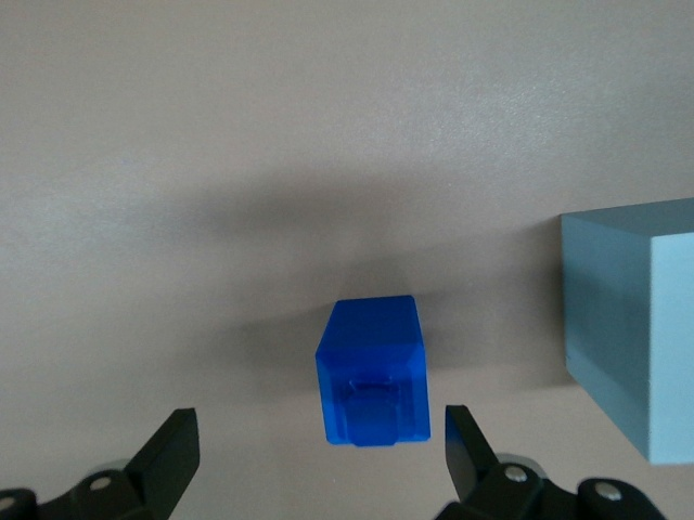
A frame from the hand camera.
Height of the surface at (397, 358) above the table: 0.072 m.
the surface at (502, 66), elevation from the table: 0.000 m.
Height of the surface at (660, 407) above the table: 0.077 m.
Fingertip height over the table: 0.089 m.
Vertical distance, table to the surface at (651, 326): 0.076 m.
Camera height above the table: 0.229 m.
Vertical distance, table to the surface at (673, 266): 0.077 m.
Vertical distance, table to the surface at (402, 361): 0.073 m.
